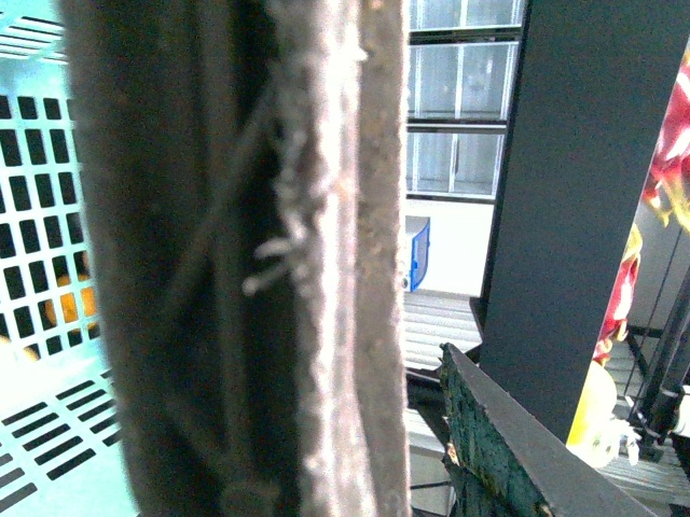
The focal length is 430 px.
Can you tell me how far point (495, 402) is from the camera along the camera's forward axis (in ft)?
0.259

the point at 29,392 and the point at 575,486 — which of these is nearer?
the point at 575,486

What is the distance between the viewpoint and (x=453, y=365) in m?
0.090

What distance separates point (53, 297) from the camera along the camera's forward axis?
0.988 feet

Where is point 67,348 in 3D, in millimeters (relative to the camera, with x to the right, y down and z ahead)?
(-205, 62, 315)

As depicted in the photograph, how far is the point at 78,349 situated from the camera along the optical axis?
0.325m

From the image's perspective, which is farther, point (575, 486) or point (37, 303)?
point (37, 303)

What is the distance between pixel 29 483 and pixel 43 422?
0.145ft

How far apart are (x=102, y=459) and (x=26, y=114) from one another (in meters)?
0.219

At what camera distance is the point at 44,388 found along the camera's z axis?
0.998 feet

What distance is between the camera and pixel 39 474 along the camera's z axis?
254 millimetres

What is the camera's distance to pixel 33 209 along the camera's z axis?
0.259 meters

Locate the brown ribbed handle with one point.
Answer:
(217, 270)

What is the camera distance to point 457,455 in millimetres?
88

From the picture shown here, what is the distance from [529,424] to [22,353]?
0.335 m

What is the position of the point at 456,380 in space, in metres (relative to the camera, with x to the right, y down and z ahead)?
(0.023, 0.024, 0.087)
